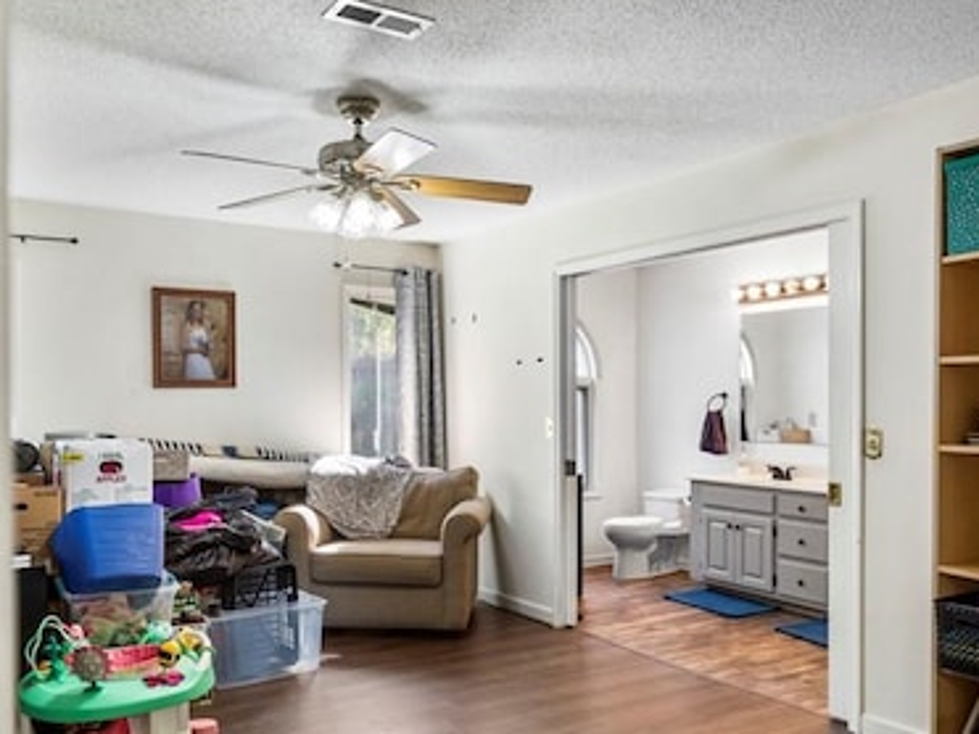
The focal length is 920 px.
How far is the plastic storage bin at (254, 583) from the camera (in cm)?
435.9
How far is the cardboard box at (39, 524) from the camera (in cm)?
335.0
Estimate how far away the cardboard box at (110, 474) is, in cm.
339.8
